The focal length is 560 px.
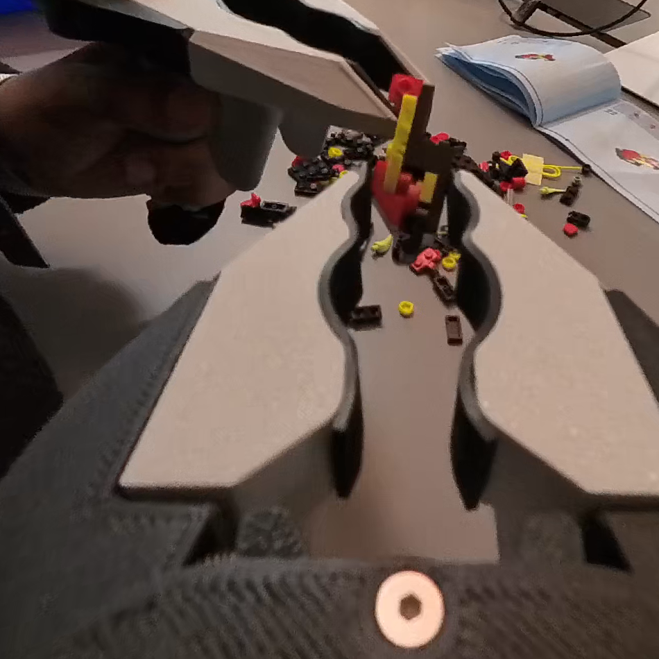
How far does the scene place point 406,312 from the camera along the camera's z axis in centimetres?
30.0

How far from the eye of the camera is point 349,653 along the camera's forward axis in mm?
54

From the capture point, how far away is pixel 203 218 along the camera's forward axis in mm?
260

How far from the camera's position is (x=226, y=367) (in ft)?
0.275

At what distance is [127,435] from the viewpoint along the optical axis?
0.254 ft

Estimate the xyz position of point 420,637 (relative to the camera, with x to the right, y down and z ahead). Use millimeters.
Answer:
(9, 28, 58)

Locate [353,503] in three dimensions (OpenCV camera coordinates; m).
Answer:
(0.013, 0.068, 0.249)

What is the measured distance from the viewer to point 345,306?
10.6 centimetres

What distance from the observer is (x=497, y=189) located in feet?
1.171

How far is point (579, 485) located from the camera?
0.065 metres

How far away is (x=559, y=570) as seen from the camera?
0.055 m
